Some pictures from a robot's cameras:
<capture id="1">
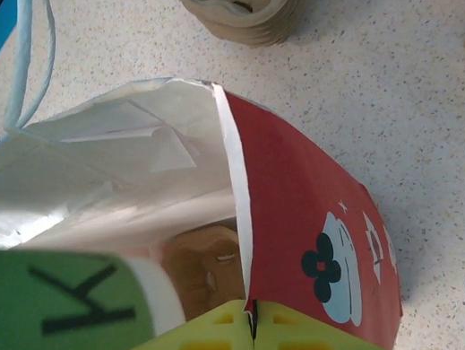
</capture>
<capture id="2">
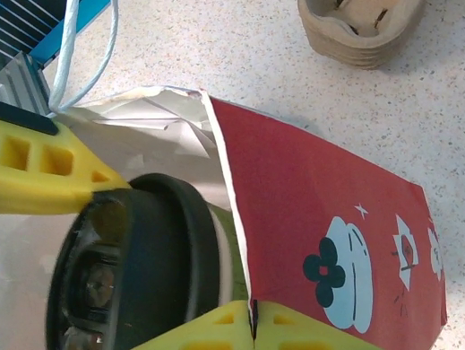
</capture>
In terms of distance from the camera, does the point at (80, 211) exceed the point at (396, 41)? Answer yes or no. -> No.
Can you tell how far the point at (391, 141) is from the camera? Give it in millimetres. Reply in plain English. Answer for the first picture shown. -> It's roughly 311 millimeters from the lens.
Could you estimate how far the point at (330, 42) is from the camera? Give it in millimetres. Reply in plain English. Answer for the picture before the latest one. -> It's about 346 millimeters away.
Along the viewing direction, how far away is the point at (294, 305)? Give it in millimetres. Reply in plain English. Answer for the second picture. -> 97 millimeters or so.
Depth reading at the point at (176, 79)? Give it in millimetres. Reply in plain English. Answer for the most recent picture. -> It's roughly 502 millimeters from the lens.
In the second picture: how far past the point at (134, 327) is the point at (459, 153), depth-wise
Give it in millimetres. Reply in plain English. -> About 238 millimeters.
